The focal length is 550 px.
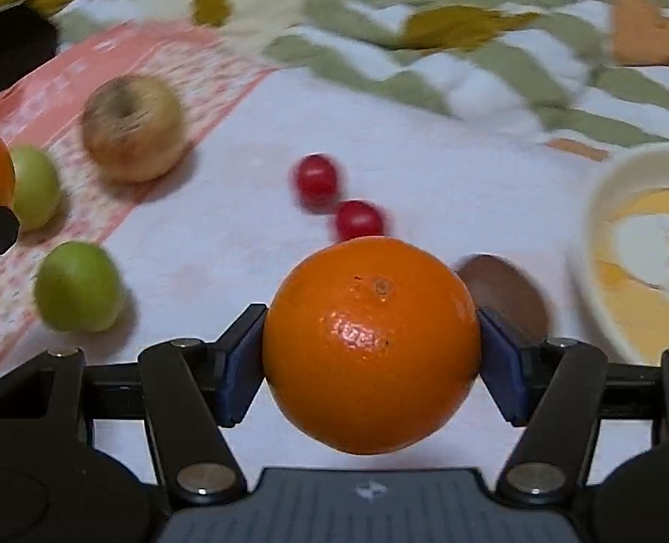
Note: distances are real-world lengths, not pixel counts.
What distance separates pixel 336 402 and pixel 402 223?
0.231 meters

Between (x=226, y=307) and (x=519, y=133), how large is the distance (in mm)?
469

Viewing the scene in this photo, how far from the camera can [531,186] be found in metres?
0.347

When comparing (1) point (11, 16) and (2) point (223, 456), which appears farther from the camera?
(1) point (11, 16)

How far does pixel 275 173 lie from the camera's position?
362mm

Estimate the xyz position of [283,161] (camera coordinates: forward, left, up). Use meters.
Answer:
(0.368, 0.034, 0.073)

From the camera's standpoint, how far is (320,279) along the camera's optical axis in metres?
0.123

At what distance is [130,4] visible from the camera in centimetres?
79.5

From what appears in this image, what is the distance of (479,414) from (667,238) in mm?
171

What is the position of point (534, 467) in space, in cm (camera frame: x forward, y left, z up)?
(6.3, -2.4, -2.5)

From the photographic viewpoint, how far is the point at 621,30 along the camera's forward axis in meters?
0.714

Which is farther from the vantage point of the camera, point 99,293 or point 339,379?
point 99,293

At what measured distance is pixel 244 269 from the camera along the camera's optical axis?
1.051ft

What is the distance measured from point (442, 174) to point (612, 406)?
0.918 ft

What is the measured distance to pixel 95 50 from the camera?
1.453ft

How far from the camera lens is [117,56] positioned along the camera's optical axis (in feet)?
1.440

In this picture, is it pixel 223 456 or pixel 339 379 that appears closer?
pixel 223 456
